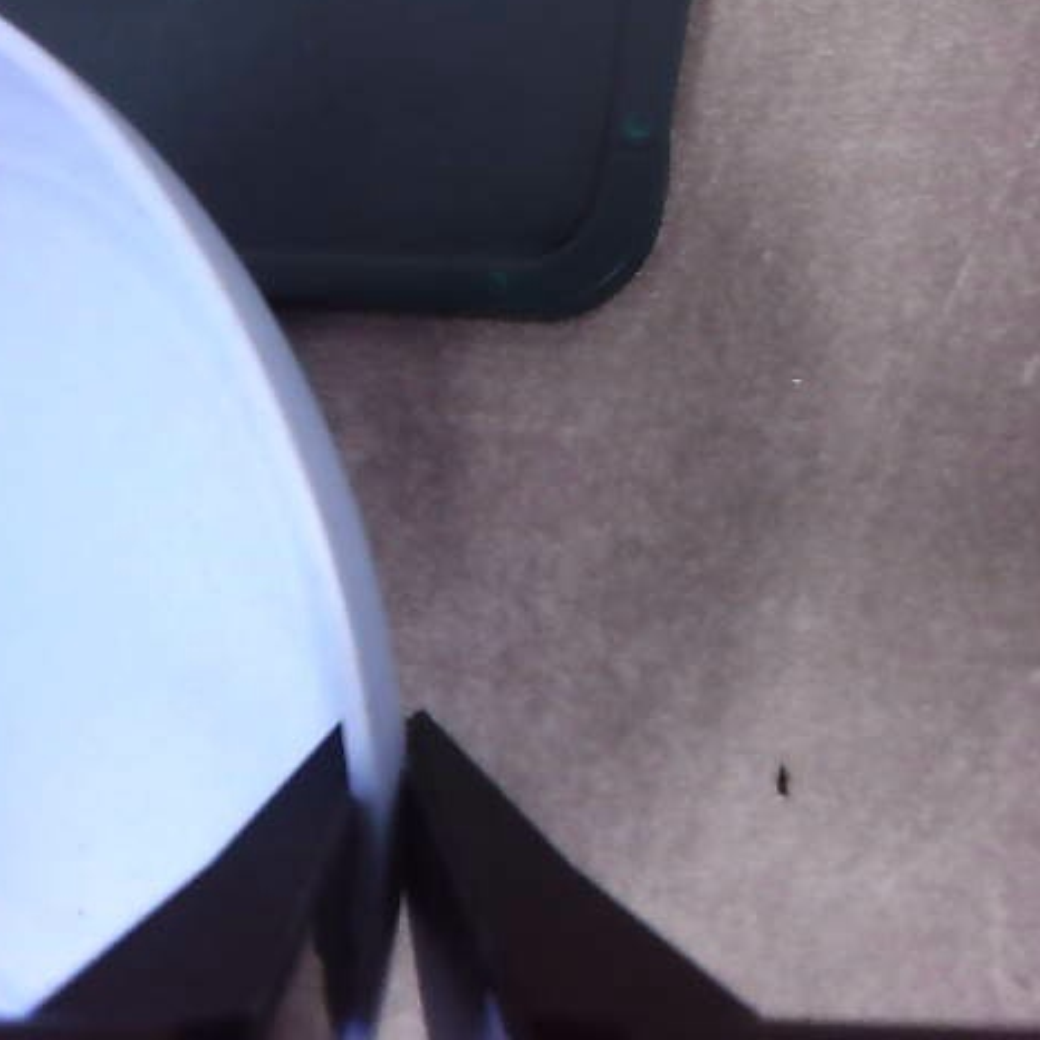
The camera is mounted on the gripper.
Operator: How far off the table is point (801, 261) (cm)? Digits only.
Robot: 0.0
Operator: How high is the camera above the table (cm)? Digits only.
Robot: 21.4
